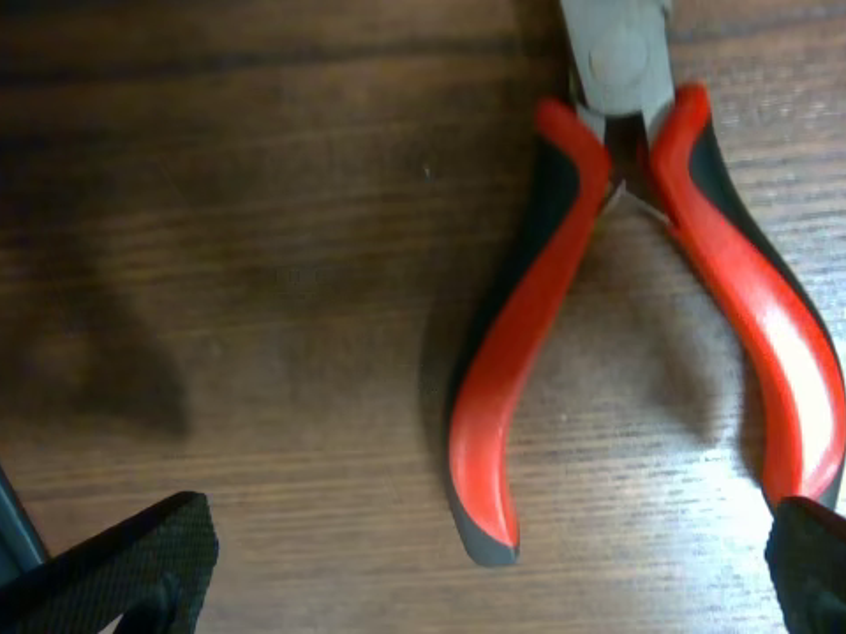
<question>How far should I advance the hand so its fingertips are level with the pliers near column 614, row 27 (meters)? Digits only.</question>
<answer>0.02</answer>
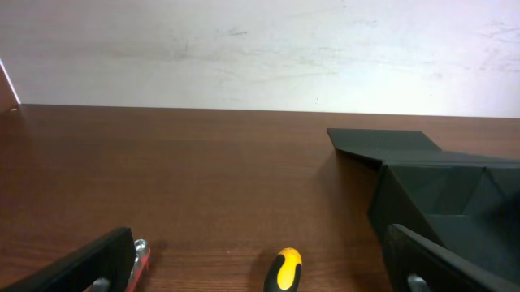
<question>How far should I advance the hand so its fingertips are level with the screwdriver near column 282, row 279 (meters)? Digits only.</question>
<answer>0.09</answer>
